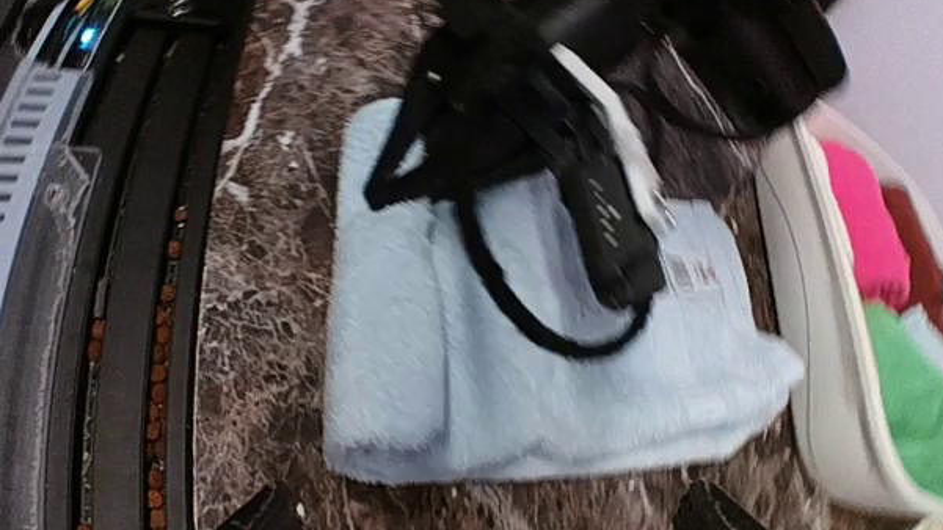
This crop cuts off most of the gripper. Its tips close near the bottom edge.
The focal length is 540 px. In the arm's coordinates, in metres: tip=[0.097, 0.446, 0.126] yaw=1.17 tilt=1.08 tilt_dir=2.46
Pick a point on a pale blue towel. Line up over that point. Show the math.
Pale blue towel: at (436, 391)
Going straight down, the gripper lands at: (347, 526)
Gap right in the picture: about 0.025 m
Gap up in the picture: about 0.054 m
Picture right, in the arm's axes = (cos(yaw), sin(yaw)) = (cos(1.17), sin(1.17)) = (0.390, 0.921)
Picture up, in the arm's axes = (-sin(yaw), cos(yaw)) = (-0.921, 0.390)
Move = gap right * picture right + gap up * picture up = 0.025 * (0.390, 0.921) + 0.054 * (-0.921, 0.390) = (-0.040, 0.044) m
New position = tip + move = (0.097, 0.446) + (-0.040, 0.044) = (0.057, 0.490) m
Length of the move = sqrt((-0.040)^2 + 0.044^2) = 0.059 m
Lined up before the move (within 0.02 m)? 0.059 >= 0.02, so no
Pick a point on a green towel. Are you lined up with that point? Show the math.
Green towel: at (935, 436)
Going straight down, the gripper lands at: (347, 526)
Gap right in the picture: about 0.321 m
Gap up in the picture: about 0.020 m
Picture right, in the arm's axes = (cos(yaw), sin(yaw)) = (cos(1.17), sin(1.17)) = (0.390, 0.921)
Picture up, in the arm's axes = (-sin(yaw), cos(yaw)) = (-0.921, 0.390)
Move = gap right * picture right + gap up * picture up = 0.321 * (0.390, 0.921) + 0.020 * (-0.921, 0.390) = (0.107, 0.303) m
New position = tip + move = (0.097, 0.446) + (0.107, 0.303) = (0.204, 0.749) m
Length of the move = sqrt(0.107^2 + 0.303^2) = 0.321 m
Lined up (within 0.02 m)? 0.321 >= 0.02, so no
